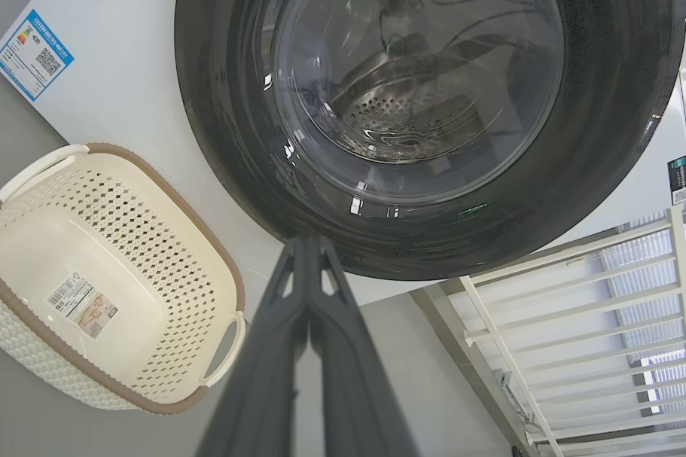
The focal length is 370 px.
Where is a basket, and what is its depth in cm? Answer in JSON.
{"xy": [99, 288], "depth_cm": 45.8}
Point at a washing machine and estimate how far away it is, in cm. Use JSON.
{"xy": [443, 90], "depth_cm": 39.0}
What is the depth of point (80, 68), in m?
0.42
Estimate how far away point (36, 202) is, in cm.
40.5
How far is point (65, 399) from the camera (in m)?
0.38
